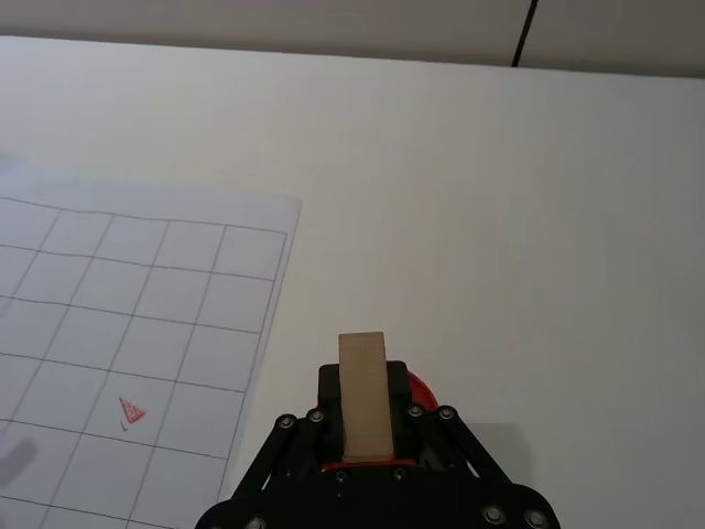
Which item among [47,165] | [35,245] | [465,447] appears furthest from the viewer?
[47,165]

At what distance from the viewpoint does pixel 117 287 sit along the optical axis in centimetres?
26.8

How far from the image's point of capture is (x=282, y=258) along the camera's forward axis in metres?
0.27

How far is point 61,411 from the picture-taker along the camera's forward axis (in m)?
0.23

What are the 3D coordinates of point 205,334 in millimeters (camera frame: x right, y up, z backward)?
(-84, -41, -254)

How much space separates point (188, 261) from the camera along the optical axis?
0.901 feet

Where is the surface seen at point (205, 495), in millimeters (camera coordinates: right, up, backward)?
(-72, -115, -215)

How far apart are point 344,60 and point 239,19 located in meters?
0.09

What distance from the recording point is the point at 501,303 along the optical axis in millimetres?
258

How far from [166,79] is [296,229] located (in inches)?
7.18

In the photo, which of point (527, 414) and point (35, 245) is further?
point (35, 245)

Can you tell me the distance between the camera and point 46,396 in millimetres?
239

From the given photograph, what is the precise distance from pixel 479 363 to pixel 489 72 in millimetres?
225

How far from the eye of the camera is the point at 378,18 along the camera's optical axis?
0.33 metres

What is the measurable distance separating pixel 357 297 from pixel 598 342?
0.463 feet

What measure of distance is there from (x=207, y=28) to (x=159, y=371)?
28.0 cm

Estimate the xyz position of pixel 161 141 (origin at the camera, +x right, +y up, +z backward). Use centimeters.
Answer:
(-13.9, 9.1, -32.0)

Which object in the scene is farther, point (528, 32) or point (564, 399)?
point (528, 32)

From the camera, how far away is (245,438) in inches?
9.00

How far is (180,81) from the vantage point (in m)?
0.35

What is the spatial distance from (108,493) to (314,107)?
0.28 metres

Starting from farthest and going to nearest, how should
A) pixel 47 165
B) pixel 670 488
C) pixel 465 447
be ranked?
pixel 47 165 > pixel 670 488 > pixel 465 447

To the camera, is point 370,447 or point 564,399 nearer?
point 370,447
